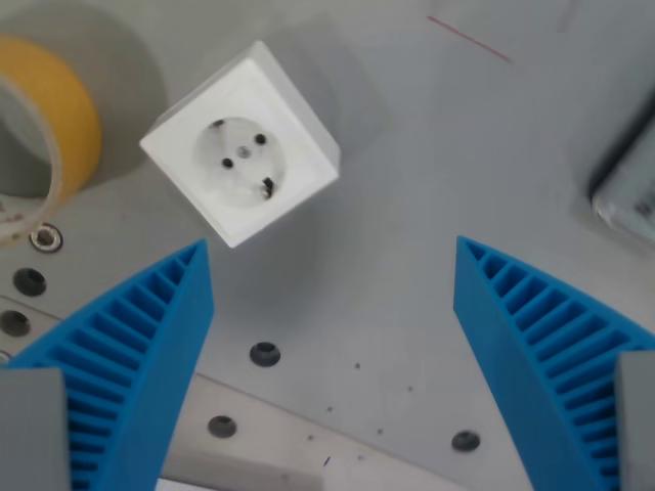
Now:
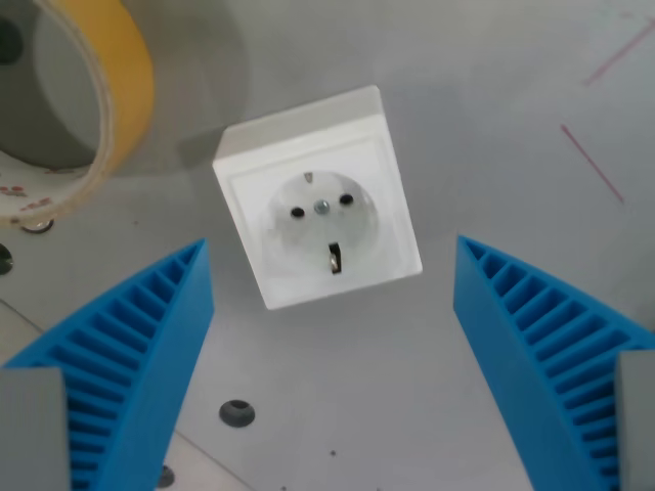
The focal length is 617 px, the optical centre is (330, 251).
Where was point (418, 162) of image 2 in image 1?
[321, 91]
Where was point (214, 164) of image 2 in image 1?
[141, 142]
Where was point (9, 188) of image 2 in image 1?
[12, 218]
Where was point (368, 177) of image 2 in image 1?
[259, 112]
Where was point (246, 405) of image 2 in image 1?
[272, 347]
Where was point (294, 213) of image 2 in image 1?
[225, 164]
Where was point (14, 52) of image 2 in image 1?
out of view
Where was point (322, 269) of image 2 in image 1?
[258, 200]
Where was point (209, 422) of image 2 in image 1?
[243, 366]
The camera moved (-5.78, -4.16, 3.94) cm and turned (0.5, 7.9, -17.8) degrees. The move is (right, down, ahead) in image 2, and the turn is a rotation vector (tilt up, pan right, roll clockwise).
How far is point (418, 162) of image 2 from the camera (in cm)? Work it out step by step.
Match in image 1: (321, 91)
Lens distortion: small
Corrected for the turn = (321, 91) rotated by (-0.5, -7.9, 17.8) degrees = (286, 87)
Disparity in x = 286 - 418 = -132 px
Pixels from centre = 286 - 330 = -44 px
Depth = (focal length * move right - pixels from centre * move ahead) / disparity = (617 * (-5.78) - (-44) * 3.94) / (-132) = (-3566.26 - (-173.36)) / (-132) = -3392.9 / (-132) = 25.7 cm
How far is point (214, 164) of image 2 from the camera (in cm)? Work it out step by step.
Match in image 1: (141, 142)
Lens distortion: small
Corrected for the turn = (141, 142) rotated by (-0.5, -7.9, 17.8) degrees = (90, 74)
Disparity in x = 90 - 214 = -124 px
Pixels from centre = 90 - 330 = -240 px
Depth = (focal length * move right - pixels from centre * move ahead) / disparity = (617 * (-5.78) - (-240) * 3.94) / (-124) = (-3566.26 - (-945.6)) / (-124) = -2620.66 / (-124) = 21.1 cm
